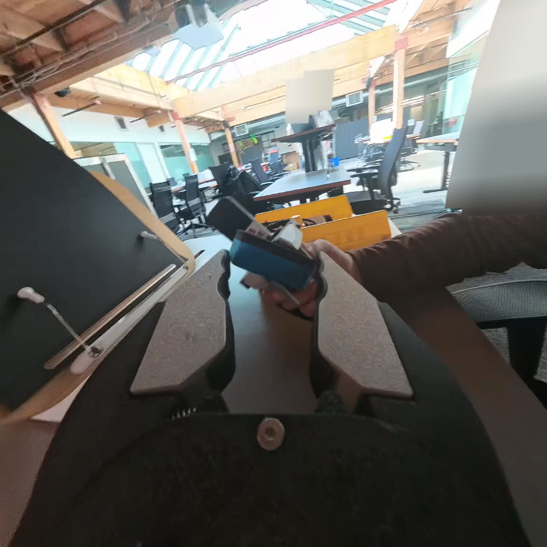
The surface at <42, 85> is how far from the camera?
Somewhere near 415.2 centimetres.
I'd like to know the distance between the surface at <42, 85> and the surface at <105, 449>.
The distance is about 677.1 centimetres.
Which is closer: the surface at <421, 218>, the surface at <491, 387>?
The surface at <491, 387>, I think.
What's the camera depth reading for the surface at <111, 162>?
Depth: 84.3 centimetres.
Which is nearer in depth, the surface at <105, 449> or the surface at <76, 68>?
Pretty sure it's the surface at <105, 449>.
